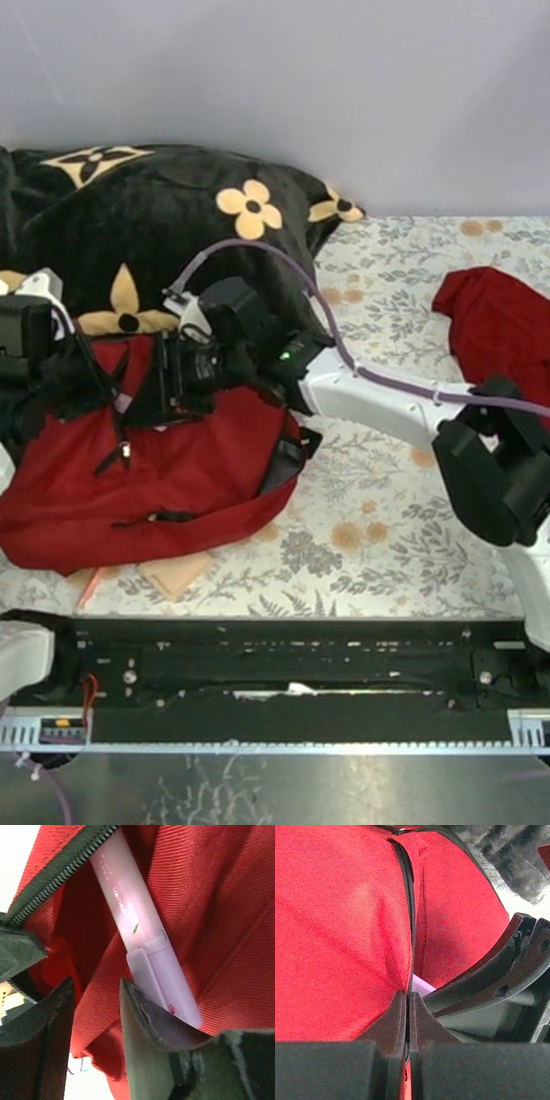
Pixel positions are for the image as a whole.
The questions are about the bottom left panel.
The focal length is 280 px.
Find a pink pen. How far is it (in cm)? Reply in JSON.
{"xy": [126, 900], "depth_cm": 12.2}
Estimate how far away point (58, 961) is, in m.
0.159
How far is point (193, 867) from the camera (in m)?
0.107
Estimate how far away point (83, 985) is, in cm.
17.0
